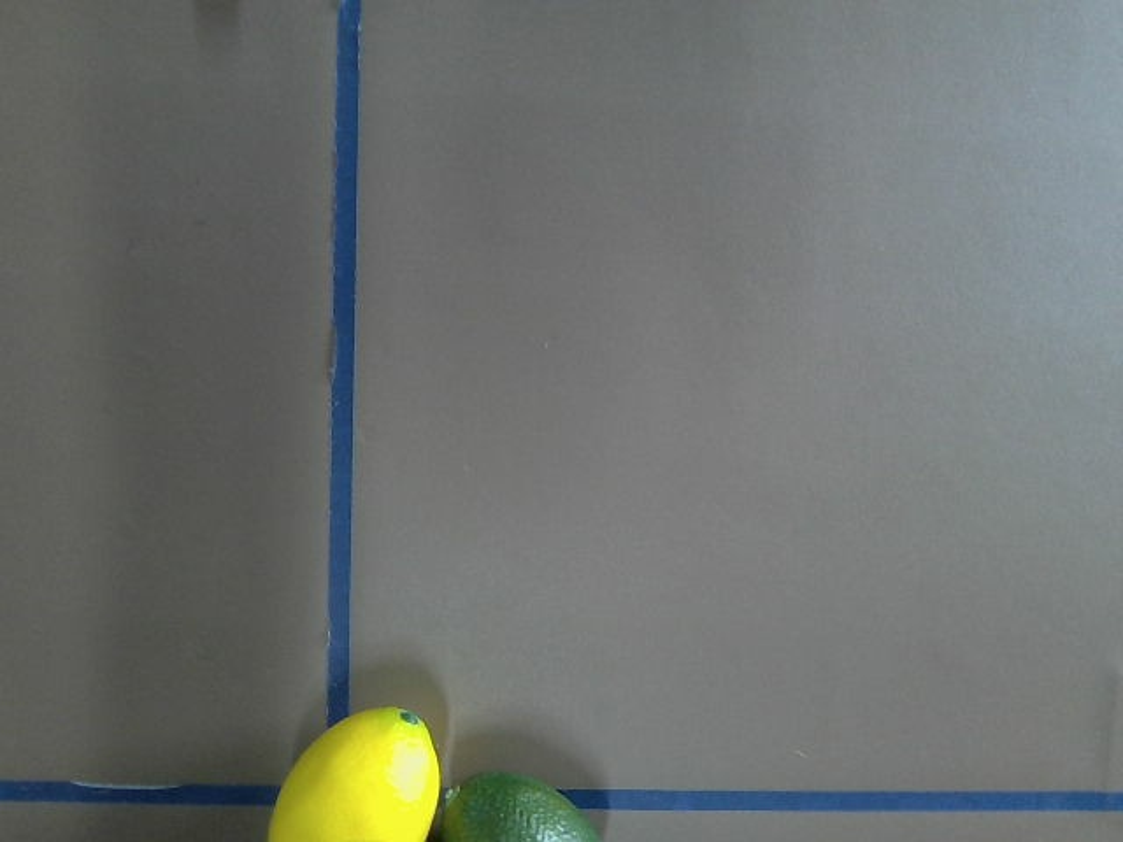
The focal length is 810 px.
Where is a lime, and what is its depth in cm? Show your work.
Pixel: (497, 806)
Endpoints: (444, 806), (576, 806)
Size in the image = 576 - 444 = 132 px
Physical size ~ 5.7 cm
Distance = focal length * physical size / size in the image = 810 * 5.7 / 132 = 35.0 cm
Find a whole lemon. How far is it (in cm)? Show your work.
Pixel: (364, 781)
Endpoints: (288, 774), (439, 774)
Size in the image = 439 - 288 = 151 px
Physical size ~ 6.2 cm
Distance = focal length * physical size / size in the image = 810 * 6.2 / 151 = 33.3 cm
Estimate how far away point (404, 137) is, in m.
0.352
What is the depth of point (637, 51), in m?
0.353
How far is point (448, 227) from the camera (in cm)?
35.6
